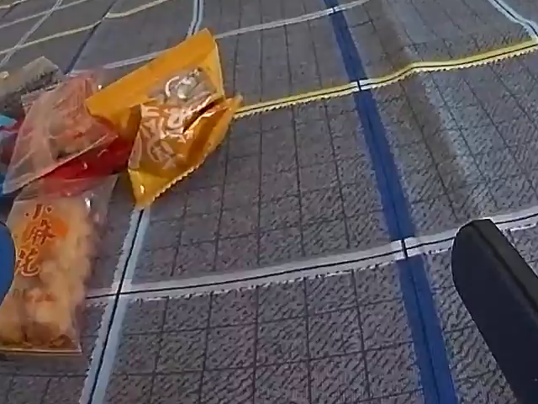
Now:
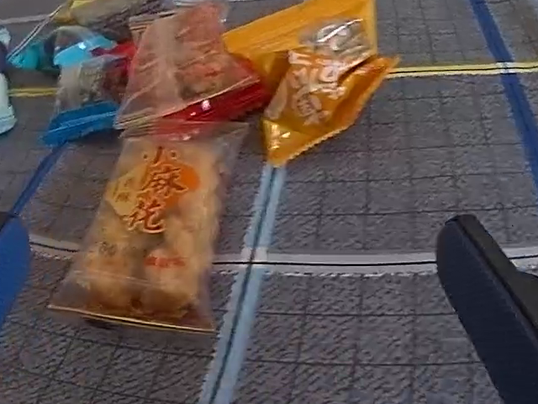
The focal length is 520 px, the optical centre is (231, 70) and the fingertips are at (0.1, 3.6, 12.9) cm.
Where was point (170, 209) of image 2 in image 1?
[45, 255]
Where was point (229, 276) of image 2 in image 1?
[100, 307]
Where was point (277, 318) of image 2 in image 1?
[139, 338]
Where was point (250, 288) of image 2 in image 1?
[117, 315]
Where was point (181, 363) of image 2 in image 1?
[63, 383]
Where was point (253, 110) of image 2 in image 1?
[118, 163]
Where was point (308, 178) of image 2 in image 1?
[169, 215]
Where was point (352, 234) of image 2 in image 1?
[205, 258]
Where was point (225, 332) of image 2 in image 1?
[97, 353]
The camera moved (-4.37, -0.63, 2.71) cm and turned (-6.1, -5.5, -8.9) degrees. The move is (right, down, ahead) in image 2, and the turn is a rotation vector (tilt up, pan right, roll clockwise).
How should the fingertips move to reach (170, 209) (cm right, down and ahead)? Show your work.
Match in image 1: (45, 255)
Lens distortion: too large to triangulate
Depth ≈ 17.7 cm
Right of the camera ≈ -2.2 cm
Down from the camera ≈ 4.9 cm
Offset = (right, down, depth) − fingertips = (-2.2, 4.9, 17.7) − (0.1, 3.6, 12.9) = (-2.3, 1.3, 4.8) cm
Between the fingers? no
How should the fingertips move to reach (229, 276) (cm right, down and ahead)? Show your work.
Match in image 1: (100, 307)
Lens distortion: too large to triangulate
Depth ≈ 16.8 cm
Right of the camera ≈ -0.1 cm
Down from the camera ≈ 7.0 cm
Offset = (right, down, depth) − fingertips = (-0.1, 7.0, 16.8) − (0.1, 3.6, 12.9) = (-0.2, 3.4, 3.9) cm
Between the fingers? no
